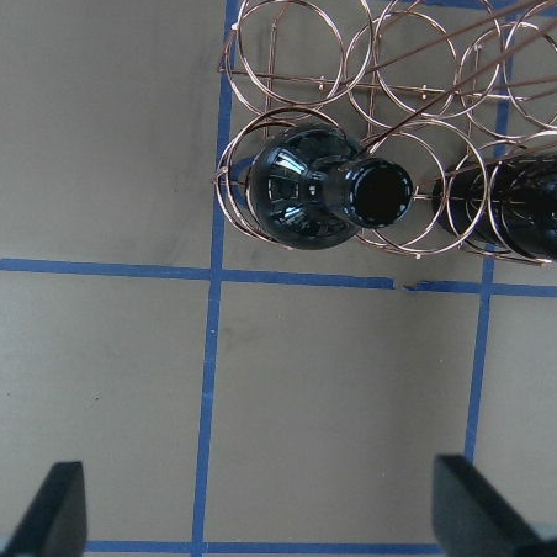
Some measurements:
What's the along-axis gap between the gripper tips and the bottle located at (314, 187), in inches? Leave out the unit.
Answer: 5.2
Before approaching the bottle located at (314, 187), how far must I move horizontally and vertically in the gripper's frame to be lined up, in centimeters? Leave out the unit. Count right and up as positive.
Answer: [3.8, 8.3]
